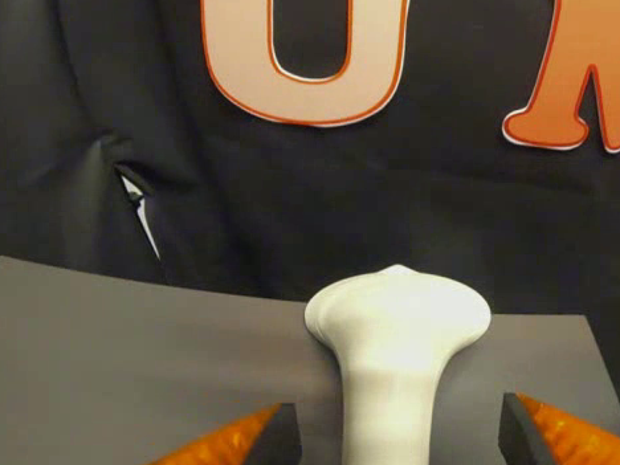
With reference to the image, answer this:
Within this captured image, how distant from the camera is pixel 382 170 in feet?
2.064

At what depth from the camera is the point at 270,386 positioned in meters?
0.196

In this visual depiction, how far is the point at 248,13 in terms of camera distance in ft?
1.709

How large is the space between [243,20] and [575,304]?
75.0 cm

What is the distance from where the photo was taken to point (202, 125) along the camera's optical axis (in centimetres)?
66.9

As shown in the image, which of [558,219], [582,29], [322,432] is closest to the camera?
[322,432]

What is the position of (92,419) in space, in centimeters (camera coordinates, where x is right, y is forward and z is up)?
(-12.1, 18.0, -10.9)

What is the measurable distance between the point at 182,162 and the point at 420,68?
43.1 cm

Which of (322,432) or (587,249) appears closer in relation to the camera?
(322,432)

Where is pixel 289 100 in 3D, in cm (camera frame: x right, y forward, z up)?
(-3.6, 59.9, 22.0)

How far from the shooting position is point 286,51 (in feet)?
1.810

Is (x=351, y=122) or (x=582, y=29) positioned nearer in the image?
(x=582, y=29)

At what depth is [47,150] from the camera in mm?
577

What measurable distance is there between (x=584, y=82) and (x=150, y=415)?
60.9 cm

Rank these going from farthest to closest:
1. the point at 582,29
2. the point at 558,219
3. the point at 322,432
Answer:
the point at 558,219
the point at 582,29
the point at 322,432

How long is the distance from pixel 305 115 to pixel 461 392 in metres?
0.516

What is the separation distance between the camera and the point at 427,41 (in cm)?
49.3

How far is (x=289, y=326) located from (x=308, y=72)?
0.462 meters

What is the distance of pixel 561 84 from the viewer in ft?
1.512

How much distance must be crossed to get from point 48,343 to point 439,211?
0.561 metres

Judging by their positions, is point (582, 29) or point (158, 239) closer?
point (582, 29)

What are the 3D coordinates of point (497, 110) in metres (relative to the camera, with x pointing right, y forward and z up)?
(0.248, 0.517, 0.192)

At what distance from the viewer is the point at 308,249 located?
0.754 meters
